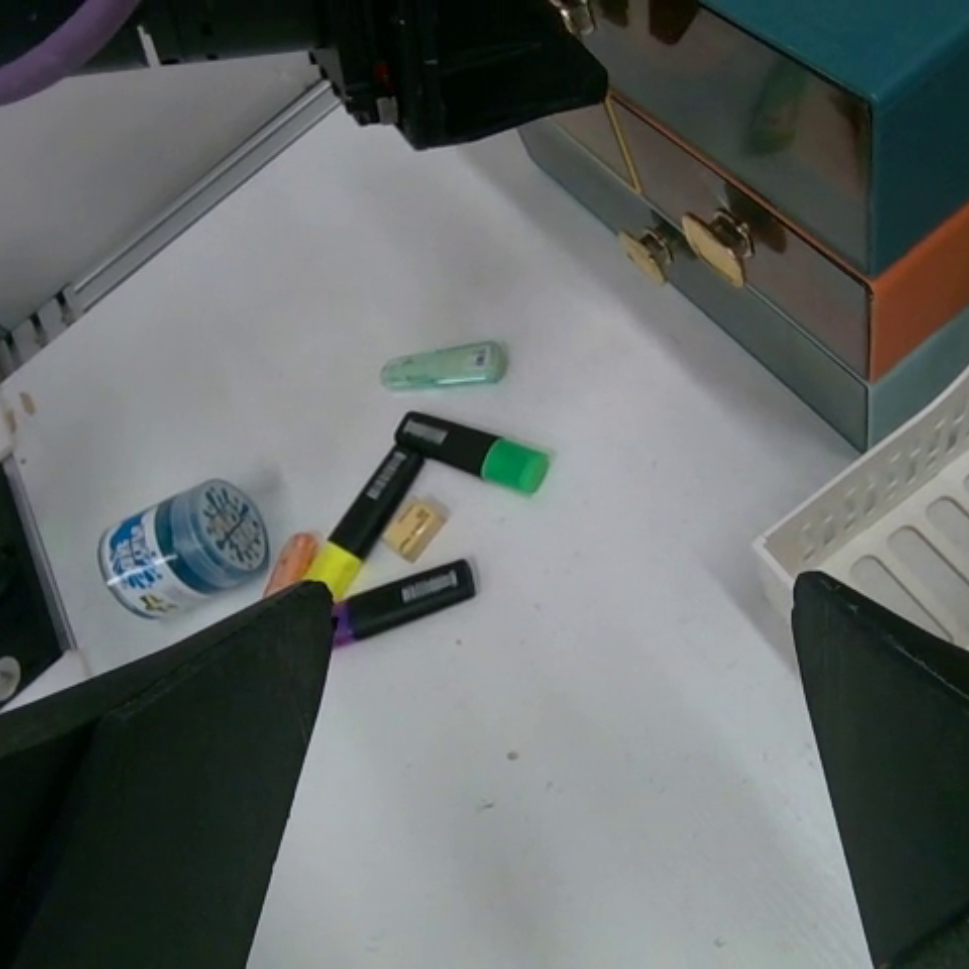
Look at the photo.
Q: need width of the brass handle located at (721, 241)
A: 3.1 centimetres or so.
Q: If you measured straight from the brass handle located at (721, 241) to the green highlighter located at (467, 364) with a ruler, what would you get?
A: It's about 21.1 centimetres.
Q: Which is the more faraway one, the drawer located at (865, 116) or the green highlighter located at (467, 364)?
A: The green highlighter lies farther out.
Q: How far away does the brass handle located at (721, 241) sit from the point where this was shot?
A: It's roughly 33.5 centimetres from the lens.
